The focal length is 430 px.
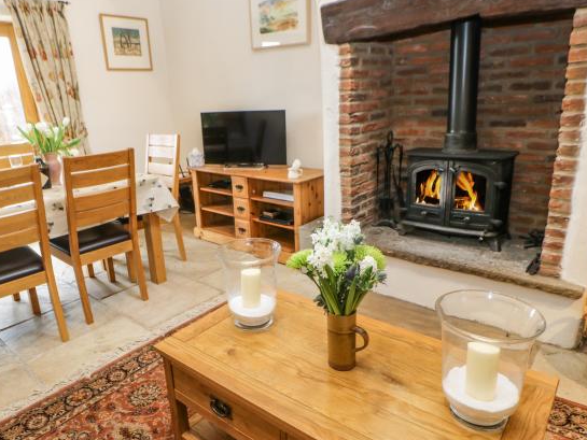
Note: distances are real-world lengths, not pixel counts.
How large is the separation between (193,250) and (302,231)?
3.36 feet

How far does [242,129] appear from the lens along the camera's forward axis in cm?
379

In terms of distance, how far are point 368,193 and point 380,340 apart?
5.51 ft

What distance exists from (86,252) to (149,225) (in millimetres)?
505

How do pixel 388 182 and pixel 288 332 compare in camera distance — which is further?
pixel 388 182

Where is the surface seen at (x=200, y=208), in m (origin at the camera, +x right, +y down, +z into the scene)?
(-0.85, -0.11, 3.88)

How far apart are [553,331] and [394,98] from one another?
171 centimetres

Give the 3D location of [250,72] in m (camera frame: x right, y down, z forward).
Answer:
(-0.41, -1.38, 4.03)

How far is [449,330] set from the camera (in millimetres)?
1125

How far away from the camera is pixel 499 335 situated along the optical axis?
3.95 ft

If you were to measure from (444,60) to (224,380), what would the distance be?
2426 mm

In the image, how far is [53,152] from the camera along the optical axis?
2.45 metres

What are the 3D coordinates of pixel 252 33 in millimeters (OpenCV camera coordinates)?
(-375, -1679, 3897)

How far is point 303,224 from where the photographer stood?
127 inches

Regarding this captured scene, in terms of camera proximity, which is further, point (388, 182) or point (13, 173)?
point (388, 182)

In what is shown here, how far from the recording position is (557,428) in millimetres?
1663

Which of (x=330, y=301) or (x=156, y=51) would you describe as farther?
(x=156, y=51)

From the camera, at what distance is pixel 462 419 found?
3.51ft

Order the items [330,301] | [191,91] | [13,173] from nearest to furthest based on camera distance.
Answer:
[330,301], [13,173], [191,91]

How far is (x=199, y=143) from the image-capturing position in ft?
15.6

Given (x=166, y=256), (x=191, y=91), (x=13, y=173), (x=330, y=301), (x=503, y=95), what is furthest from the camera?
(x=191, y=91)

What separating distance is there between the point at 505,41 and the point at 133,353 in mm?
2667

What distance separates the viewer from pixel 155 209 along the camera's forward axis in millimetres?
2730
